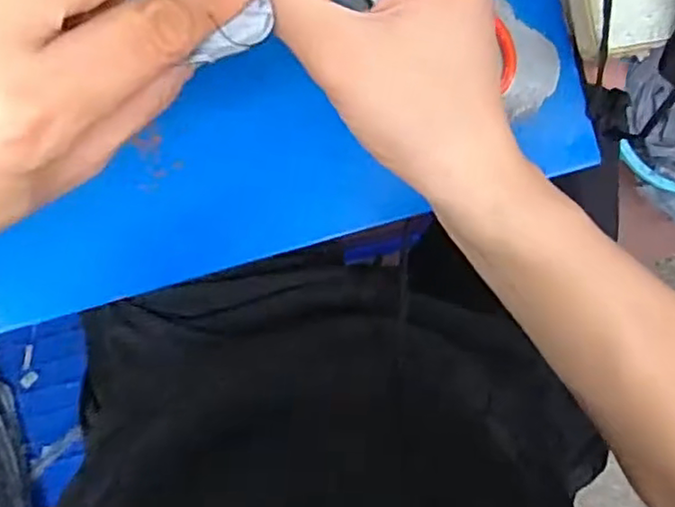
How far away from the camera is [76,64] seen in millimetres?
176

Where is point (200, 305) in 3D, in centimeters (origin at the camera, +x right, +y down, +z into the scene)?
(-9.7, 3.4, 53.8)

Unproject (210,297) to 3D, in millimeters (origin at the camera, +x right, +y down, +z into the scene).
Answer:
(-90, 29, 542)

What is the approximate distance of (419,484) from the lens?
338 mm

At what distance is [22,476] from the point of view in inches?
34.22

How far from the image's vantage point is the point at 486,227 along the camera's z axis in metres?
0.24

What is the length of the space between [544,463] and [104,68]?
0.37m

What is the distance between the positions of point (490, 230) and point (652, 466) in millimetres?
136

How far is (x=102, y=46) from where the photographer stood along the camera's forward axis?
0.18 m

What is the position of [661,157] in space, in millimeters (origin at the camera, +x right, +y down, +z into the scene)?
(463, -136, 832)

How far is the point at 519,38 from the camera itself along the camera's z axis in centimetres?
43.9

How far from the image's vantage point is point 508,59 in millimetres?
436

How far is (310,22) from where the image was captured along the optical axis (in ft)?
0.70

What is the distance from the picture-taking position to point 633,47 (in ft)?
1.26
